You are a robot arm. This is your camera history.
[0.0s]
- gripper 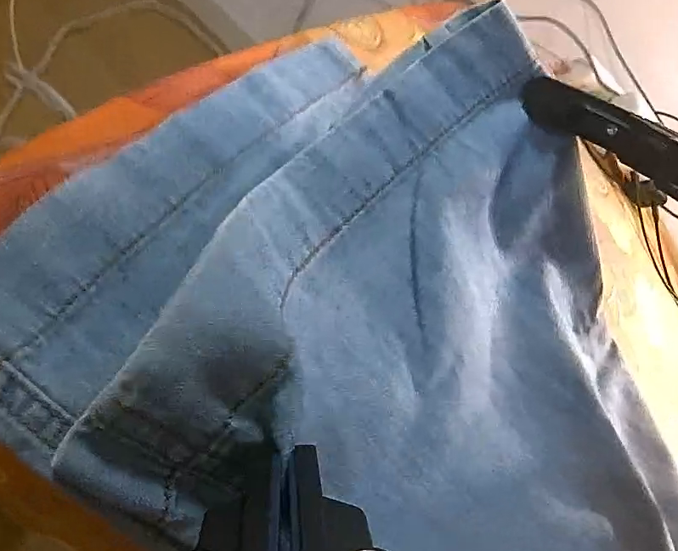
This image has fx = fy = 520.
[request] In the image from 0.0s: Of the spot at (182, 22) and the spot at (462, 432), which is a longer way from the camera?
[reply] the spot at (182, 22)
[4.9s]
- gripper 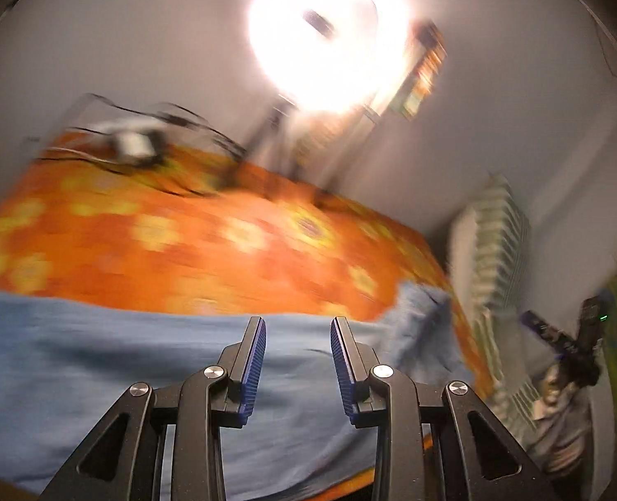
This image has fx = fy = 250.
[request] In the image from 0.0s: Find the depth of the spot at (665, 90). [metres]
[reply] ~0.497 metres
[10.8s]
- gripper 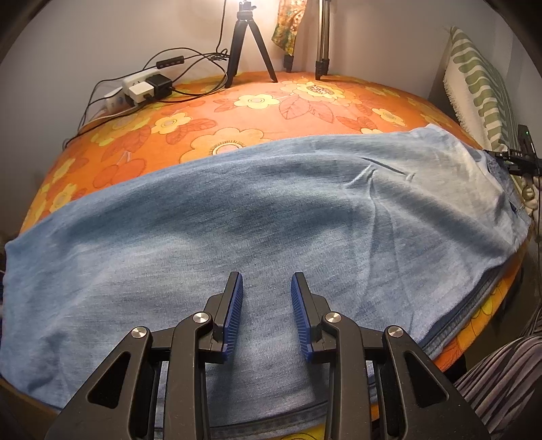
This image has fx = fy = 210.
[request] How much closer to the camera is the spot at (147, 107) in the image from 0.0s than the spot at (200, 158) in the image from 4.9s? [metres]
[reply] 0.256 metres
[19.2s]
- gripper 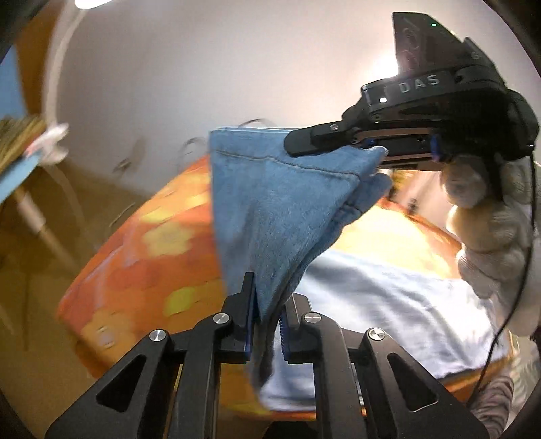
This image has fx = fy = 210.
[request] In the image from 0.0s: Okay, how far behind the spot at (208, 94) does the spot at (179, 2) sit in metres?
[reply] ~0.505 metres
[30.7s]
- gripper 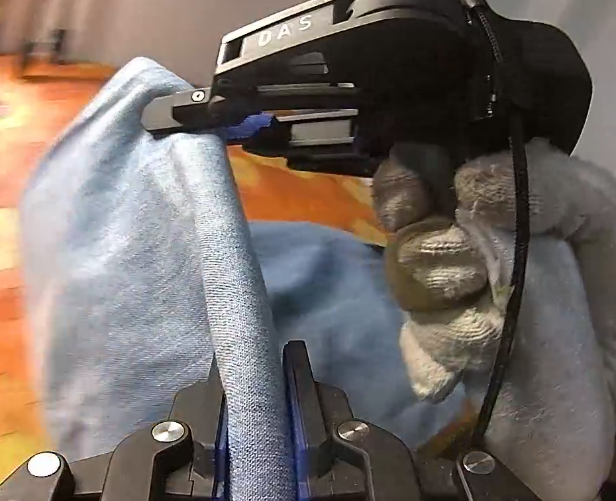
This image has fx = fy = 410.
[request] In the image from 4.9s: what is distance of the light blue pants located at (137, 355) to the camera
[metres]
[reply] ~0.178 metres
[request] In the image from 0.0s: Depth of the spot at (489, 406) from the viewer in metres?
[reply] ~0.172 metres
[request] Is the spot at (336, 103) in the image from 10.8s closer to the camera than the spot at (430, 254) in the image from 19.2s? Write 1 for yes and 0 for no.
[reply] 1
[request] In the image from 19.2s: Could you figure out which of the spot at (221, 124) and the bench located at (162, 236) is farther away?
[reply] the spot at (221, 124)
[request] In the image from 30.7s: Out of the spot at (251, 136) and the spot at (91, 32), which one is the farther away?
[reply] the spot at (91, 32)
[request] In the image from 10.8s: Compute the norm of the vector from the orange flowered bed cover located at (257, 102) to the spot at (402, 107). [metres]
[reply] ~0.336 metres
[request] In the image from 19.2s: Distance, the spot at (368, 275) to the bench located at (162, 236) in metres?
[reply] ~0.287 metres
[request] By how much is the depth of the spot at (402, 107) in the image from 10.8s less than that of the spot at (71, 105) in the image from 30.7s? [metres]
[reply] 0.078 metres
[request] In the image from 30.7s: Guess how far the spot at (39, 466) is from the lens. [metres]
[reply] ~0.059 metres
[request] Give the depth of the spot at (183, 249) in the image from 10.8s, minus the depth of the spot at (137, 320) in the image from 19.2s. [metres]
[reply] -0.022 metres
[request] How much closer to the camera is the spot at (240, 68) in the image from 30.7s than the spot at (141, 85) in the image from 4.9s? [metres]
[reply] 0.205 metres
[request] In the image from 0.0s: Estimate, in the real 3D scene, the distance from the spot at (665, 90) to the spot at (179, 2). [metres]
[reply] ~0.665 metres
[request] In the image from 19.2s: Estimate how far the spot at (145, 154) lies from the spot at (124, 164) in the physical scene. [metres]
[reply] ~0.133 metres
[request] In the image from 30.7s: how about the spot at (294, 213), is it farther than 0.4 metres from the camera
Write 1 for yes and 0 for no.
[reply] 1
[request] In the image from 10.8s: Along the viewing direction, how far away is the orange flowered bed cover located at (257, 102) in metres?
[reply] ~0.280 metres
